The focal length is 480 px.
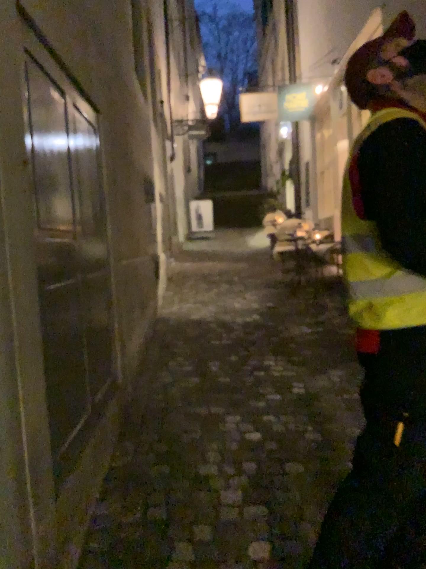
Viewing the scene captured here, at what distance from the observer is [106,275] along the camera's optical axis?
266cm

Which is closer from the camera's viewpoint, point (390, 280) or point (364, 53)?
point (390, 280)

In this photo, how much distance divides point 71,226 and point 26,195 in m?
0.62

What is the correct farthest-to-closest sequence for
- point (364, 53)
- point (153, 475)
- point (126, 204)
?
point (126, 204) → point (153, 475) → point (364, 53)

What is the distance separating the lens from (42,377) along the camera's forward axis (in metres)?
1.45

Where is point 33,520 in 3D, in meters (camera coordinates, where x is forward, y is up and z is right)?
(1.34, -0.68, -0.50)

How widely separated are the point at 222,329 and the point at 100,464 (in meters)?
2.67

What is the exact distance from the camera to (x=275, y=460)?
231 cm

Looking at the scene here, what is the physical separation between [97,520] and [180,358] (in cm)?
194

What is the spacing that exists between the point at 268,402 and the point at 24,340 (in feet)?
6.41

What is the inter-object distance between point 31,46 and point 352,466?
5.43 ft

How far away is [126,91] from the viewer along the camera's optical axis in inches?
150

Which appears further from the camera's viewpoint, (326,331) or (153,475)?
(326,331)

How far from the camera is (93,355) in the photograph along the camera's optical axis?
7.39 feet

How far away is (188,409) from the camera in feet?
9.47

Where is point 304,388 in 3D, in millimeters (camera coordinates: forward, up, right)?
(3168, -733, 610)

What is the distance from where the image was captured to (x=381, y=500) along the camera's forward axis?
1.32 m

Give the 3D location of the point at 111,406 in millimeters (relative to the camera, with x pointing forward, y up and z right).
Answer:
(2627, -706, -556)

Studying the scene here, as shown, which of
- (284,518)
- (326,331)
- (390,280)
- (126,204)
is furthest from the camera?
(326,331)

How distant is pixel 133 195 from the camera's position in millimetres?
3795

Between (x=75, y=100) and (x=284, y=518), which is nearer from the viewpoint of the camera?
(x=284, y=518)

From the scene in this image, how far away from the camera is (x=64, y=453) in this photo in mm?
1884

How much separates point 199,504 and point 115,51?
3044 mm
